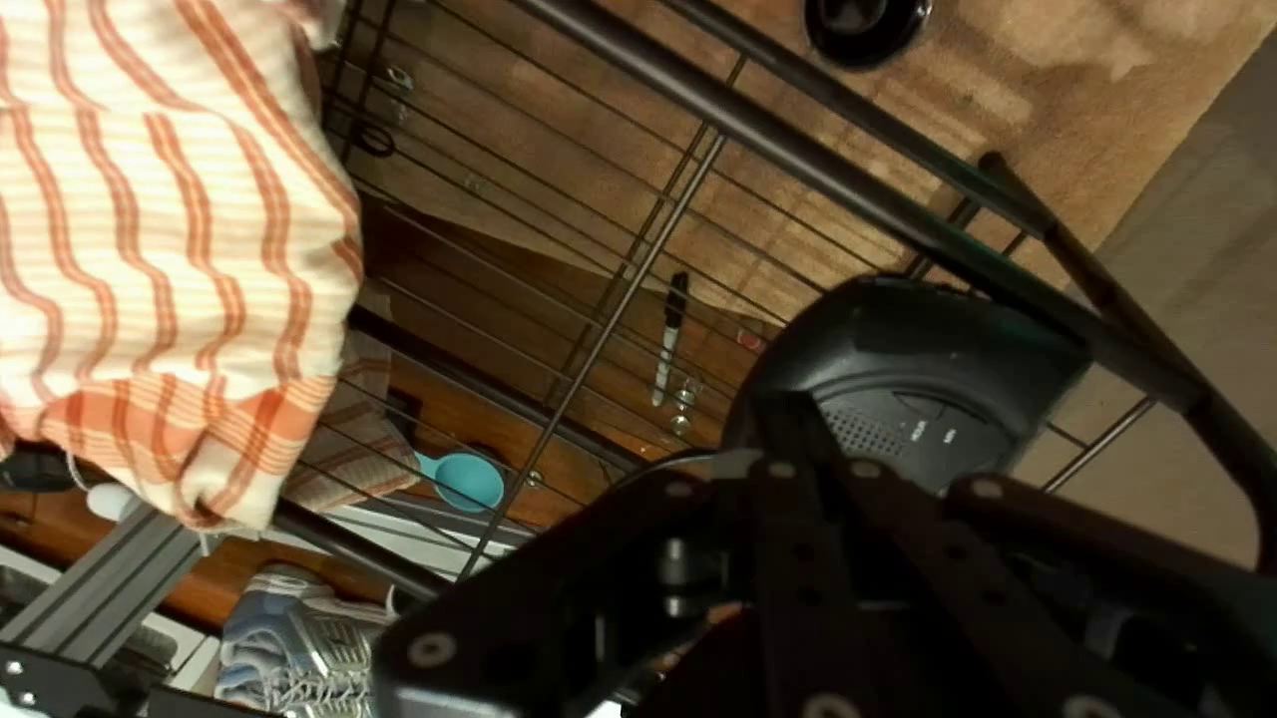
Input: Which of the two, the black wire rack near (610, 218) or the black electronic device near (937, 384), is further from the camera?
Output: the black wire rack
